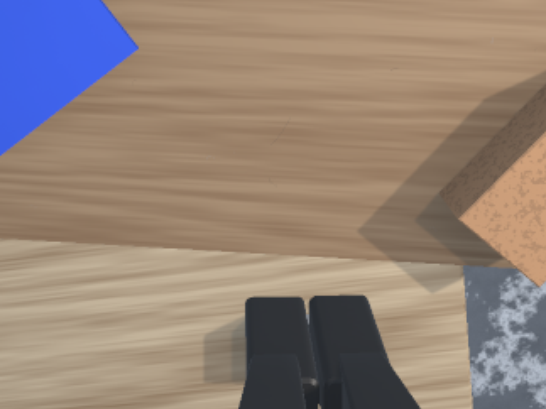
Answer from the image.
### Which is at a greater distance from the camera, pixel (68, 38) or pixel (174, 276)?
pixel (174, 276)

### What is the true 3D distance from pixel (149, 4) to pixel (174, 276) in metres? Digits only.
0.145

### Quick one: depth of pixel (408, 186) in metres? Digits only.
0.367

